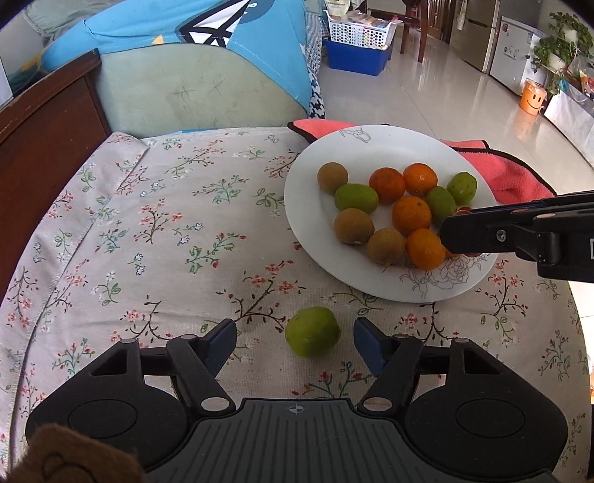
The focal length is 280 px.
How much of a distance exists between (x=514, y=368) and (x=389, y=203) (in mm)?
174

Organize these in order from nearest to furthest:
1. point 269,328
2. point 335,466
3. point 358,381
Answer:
point 335,466 < point 358,381 < point 269,328

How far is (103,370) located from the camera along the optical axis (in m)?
0.068

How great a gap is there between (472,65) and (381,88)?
6.697 feet

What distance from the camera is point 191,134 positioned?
346mm

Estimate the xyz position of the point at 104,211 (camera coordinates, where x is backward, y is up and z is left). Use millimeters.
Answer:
(-268, 53, 228)

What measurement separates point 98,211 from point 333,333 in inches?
11.75

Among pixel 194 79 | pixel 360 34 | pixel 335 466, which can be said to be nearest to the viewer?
pixel 335 466

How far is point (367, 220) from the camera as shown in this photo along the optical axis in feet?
0.665

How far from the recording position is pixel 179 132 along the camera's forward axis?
0.349 meters

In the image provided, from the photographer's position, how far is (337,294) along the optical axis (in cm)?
19.4

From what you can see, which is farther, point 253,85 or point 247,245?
point 253,85

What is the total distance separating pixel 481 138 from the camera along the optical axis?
988 millimetres

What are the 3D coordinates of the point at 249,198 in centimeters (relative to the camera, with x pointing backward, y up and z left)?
(-26.2, 5.6, 4.7)

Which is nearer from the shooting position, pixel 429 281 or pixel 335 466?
pixel 335 466

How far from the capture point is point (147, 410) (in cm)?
5.2

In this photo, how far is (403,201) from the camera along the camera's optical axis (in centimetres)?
20.5

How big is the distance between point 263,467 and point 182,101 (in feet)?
1.354

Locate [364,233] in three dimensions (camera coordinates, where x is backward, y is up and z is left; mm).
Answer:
(-200, 17, -49)

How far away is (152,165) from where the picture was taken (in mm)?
315

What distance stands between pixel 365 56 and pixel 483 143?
146.8 centimetres

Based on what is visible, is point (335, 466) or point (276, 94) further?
point (276, 94)

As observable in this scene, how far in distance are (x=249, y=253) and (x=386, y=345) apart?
14.3cm
